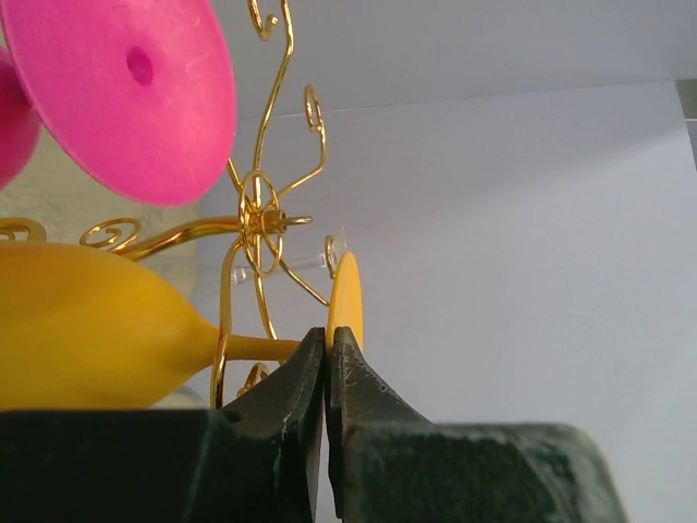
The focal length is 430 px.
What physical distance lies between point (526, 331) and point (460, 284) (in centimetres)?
14.0

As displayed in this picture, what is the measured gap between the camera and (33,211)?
1.462 ft

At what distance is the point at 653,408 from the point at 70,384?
0.840 m

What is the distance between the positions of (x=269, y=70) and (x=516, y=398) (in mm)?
730

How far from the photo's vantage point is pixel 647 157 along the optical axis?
30.43 inches

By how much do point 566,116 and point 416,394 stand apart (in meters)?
0.601

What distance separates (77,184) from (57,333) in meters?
0.487

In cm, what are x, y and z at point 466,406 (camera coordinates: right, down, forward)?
(19.4, 24.4, 72.7)

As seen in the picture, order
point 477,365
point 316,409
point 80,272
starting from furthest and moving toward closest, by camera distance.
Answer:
point 477,365 > point 80,272 > point 316,409

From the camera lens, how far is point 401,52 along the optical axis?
2.403 ft

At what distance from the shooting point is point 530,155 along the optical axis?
0.805 metres

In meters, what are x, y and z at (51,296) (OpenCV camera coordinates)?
(-0.082, 0.009, 0.114)

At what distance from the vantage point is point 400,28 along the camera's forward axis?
0.684 metres

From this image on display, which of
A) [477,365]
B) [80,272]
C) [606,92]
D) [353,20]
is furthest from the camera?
[606,92]

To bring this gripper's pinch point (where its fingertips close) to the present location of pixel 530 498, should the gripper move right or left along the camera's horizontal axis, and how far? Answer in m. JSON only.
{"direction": "right", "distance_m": 0.020}

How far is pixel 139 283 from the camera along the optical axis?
0.427 ft

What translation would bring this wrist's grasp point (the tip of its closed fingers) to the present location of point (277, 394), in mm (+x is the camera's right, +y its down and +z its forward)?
(-7, 1, -63)

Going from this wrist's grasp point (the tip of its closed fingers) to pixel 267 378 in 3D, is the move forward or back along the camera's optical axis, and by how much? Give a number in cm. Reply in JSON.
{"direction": "back", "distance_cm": 5.2}

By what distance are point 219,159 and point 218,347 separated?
2.51 inches

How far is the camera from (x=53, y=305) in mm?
113

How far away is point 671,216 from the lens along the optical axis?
2.448 ft

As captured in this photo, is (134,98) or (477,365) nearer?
(134,98)

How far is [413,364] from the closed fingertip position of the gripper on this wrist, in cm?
63.2

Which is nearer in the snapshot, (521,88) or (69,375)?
(69,375)

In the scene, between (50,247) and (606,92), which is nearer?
(50,247)

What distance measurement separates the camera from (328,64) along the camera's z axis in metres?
0.761

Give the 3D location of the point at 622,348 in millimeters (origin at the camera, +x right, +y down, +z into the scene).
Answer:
(458, 141, 716)
